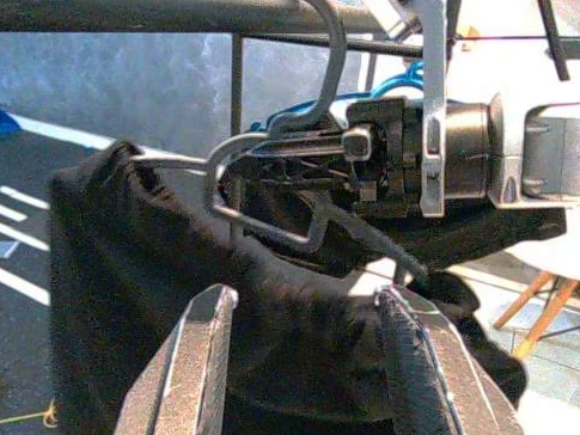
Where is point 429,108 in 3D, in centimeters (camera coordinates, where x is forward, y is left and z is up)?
(23.2, -6.6, 5.1)

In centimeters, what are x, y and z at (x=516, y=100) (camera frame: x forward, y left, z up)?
(22.4, -10.2, 5.3)

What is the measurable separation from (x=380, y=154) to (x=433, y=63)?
0.048m

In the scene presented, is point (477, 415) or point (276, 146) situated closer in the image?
point (477, 415)

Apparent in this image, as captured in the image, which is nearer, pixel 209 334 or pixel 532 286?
pixel 209 334

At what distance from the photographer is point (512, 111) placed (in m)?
0.223

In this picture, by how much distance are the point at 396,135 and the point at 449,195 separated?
0.042 m

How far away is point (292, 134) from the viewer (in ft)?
0.829

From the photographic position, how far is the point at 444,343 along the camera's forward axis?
81 mm

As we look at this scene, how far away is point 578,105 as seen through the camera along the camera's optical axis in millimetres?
222

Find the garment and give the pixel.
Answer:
(175, 273)

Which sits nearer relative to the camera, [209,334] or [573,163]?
[209,334]

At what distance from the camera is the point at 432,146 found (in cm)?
23.5

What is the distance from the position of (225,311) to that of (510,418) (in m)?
0.051

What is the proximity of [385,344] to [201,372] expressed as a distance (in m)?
0.042

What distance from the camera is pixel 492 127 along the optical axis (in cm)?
23.5

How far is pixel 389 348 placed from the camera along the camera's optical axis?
0.096m

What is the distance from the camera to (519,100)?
22.4 cm
